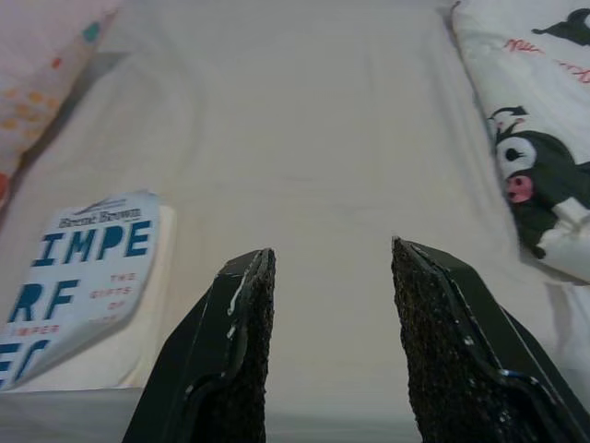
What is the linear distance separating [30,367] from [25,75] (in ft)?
1.05

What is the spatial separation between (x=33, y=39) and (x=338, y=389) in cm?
52.0

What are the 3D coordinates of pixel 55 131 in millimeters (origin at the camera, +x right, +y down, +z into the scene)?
(-332, -126, 502)

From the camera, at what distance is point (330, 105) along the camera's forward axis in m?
0.58

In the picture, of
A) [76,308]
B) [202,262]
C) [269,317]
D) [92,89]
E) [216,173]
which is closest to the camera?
[269,317]

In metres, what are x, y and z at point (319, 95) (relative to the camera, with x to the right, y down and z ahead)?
(0.029, -0.205, 0.596)

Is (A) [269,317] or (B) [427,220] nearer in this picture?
(A) [269,317]

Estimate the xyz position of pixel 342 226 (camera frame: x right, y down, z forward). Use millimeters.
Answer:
(50, 3, 452)

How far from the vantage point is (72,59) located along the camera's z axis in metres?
0.47

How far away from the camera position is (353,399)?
0.35 meters

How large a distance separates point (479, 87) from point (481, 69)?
3.7 cm

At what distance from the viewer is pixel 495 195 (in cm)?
49.5

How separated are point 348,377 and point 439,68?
0.56 meters

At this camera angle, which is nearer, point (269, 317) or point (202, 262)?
point (269, 317)

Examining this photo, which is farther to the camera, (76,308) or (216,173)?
(216,173)

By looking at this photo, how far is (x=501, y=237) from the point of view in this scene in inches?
17.97

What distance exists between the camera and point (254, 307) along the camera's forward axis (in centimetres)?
8.1

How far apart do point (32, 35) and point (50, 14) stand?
0.140ft

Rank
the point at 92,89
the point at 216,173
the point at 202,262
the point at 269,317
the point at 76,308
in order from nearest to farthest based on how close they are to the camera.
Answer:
the point at 269,317 < the point at 76,308 < the point at 202,262 < the point at 216,173 < the point at 92,89

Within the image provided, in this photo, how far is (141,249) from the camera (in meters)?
0.38

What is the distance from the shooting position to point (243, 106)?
0.57 meters

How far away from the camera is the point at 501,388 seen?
0.192ft

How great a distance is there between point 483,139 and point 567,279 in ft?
0.76
